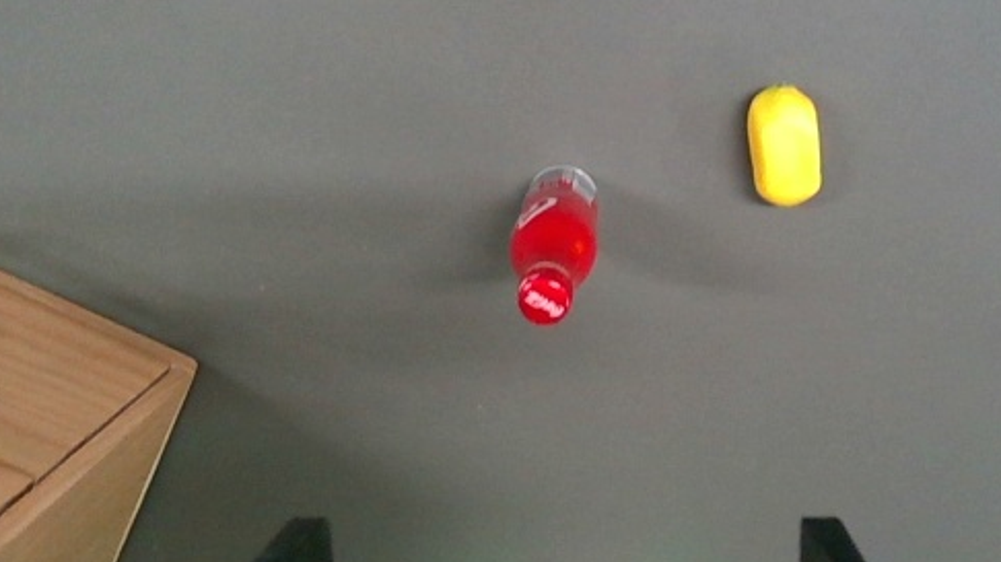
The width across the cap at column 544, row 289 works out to 2.7 cm.
